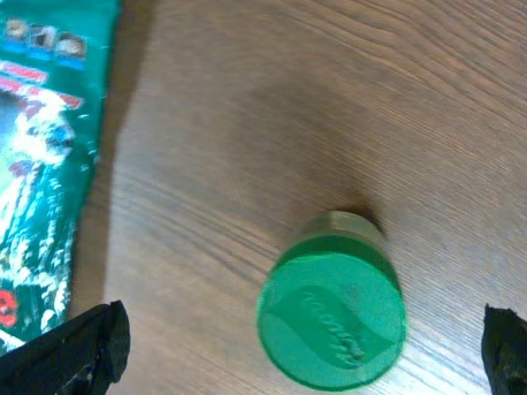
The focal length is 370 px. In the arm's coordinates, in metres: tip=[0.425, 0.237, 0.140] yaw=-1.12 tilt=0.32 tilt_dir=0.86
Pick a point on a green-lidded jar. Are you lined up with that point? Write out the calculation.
Green-lidded jar: pixel (330, 303)
Spot straight below the gripper: (316, 256)
Offset right in the image: about 0.007 m
Offset up in the image: about -0.021 m
Image right, in the arm's axes = (cos(yaw), sin(yaw)) = (cos(-1.12), sin(-1.12)) = (0.436, -0.900)
Image up, in the arm's axes = (-sin(yaw), cos(yaw)) = (0.900, 0.436)
Move = offset right * image right + offset up * image up = 0.007 * (0.436, -0.900) + (-0.021) * (0.900, 0.436) = (-0.016, -0.015) m
Target = tip + move = (0.425, 0.237) + (-0.016, -0.015) = (0.409, 0.222) m
Length of the move = sqrt((-0.016)^2 + (-0.015)^2) = 0.022 m
Lined up (within 0.02 m)? 0.022 >= 0.02, so no
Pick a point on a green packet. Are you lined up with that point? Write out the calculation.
Green packet: pixel (21, 38)
Spot straight below the gripper: (316, 256)
Offset right in the image: about -0.184 m
Offset up in the image: about 0.109 m
Image right, in the arm's axes = (cos(yaw), sin(yaw)) = (cos(-1.12), sin(-1.12)) = (0.436, -0.900)
Image up, in the arm's axes = (-sin(yaw), cos(yaw)) = (0.900, 0.436)
Move = offset right * image right + offset up * image up = -0.184 * (0.436, -0.900) + 0.109 * (0.900, 0.436) = (0.018, 0.213) m
Target = tip + move = (0.425, 0.237) + (0.018, 0.213) = (0.443, 0.450) m
Length of the move = sqrt(0.018^2 + 0.213^2) = 0.214 m
Lined up (within 0.02 m)? 0.214 >= 0.02, so no
